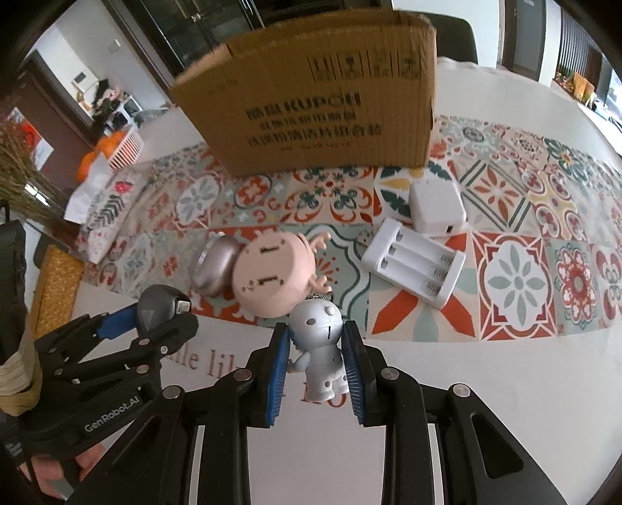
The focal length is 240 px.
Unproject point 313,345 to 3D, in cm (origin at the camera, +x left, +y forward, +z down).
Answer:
(0.1, 10.8, 3.6)

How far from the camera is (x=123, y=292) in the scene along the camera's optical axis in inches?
10.52

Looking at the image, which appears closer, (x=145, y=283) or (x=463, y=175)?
(x=463, y=175)

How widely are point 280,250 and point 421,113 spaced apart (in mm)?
163

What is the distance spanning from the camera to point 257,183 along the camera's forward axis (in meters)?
0.267

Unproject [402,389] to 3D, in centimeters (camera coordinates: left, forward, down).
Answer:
(-2.8, 6.7, 4.0)

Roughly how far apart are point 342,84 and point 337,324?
6.78 inches

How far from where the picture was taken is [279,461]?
0.482 ft

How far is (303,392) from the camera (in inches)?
6.57

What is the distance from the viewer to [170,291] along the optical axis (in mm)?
143

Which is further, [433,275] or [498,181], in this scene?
[498,181]

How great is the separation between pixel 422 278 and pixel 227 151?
0.235 m

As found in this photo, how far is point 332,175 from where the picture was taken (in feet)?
0.797

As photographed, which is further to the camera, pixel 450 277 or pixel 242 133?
pixel 242 133

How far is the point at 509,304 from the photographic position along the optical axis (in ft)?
0.486

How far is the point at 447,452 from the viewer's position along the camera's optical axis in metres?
0.048

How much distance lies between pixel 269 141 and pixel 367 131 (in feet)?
0.320

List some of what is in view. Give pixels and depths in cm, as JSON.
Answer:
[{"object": "white three-slot battery holder", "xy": [414, 268], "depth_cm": 17.5}, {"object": "white square charger block", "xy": [435, 206], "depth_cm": 16.8}, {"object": "small white cartoon robot figurine", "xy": [319, 346], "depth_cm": 10.9}, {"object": "white table", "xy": [486, 389], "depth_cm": 13.0}]
